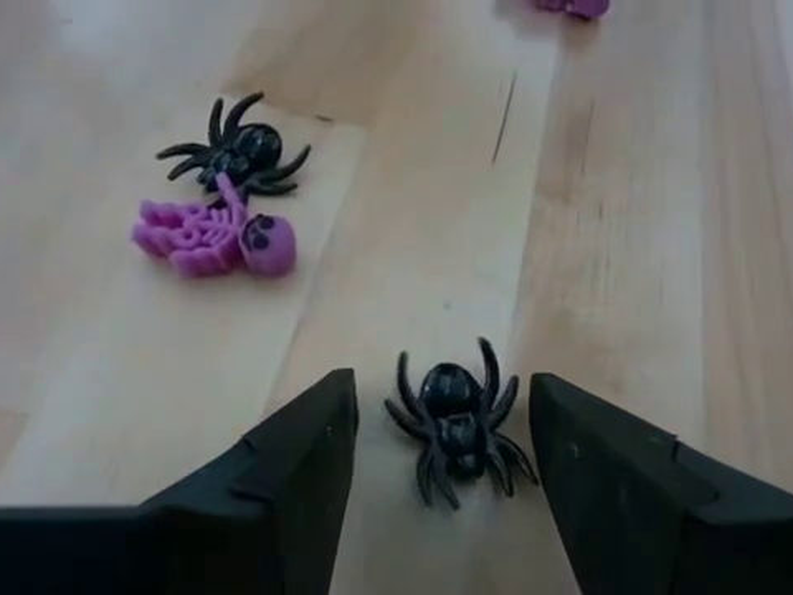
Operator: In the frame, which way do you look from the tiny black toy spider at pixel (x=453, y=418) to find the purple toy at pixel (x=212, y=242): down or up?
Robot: up
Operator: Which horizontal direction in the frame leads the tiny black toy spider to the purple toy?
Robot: left
